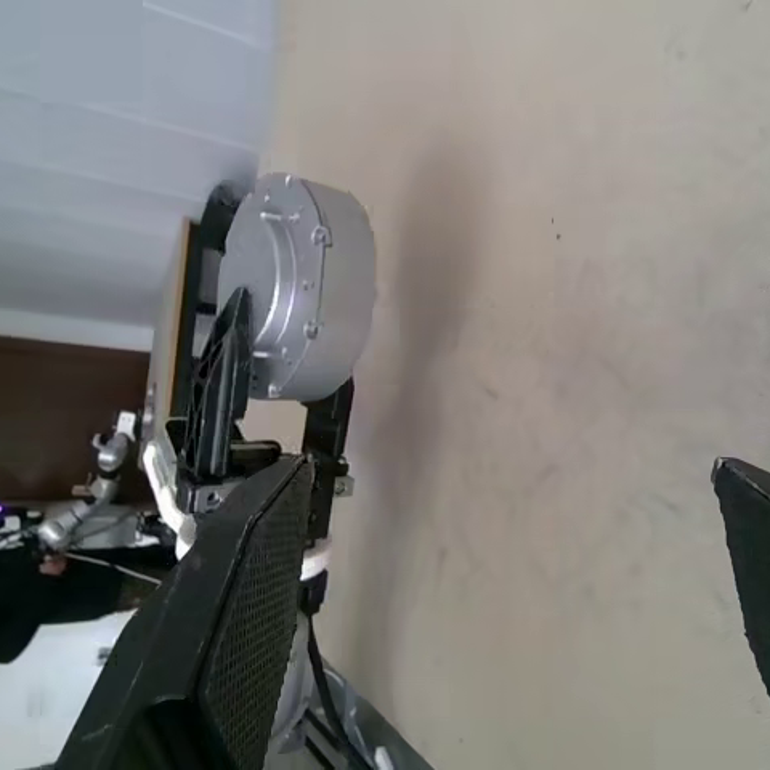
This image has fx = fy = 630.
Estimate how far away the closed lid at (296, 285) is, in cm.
22.9
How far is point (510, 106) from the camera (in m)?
0.26
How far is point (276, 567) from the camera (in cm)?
8.4
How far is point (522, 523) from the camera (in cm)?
23.2
